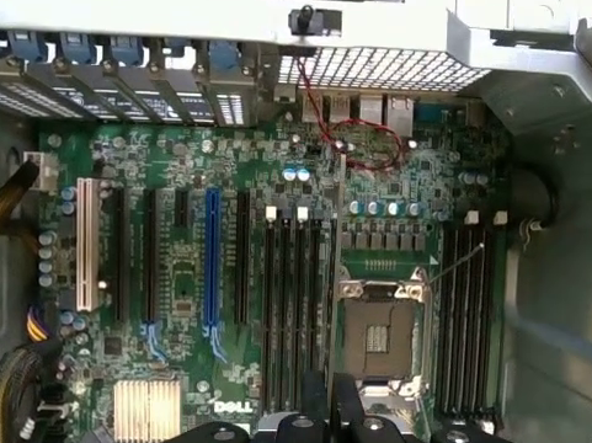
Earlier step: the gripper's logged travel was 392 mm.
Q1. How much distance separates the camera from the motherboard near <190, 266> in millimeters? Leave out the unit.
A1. 330

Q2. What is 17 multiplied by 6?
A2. It is 102.

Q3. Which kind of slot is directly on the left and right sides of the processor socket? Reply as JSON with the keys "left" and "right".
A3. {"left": "memory slots", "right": "memory slots"}

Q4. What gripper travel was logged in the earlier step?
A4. The logged gripper travel was 392 mm.

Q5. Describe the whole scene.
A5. The view looks into an open metal computer case with a green circuit board covered in slots, connectors and small components. There is an empty-looking processor socket right of centre, with long dark memory slots on both sides. Dark gripper parts reach in from the bottom edge, and cables are visible on the left.

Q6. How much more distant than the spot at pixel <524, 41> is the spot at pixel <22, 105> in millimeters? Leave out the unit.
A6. 64

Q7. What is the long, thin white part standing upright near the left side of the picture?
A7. It is a white expansion card slot.

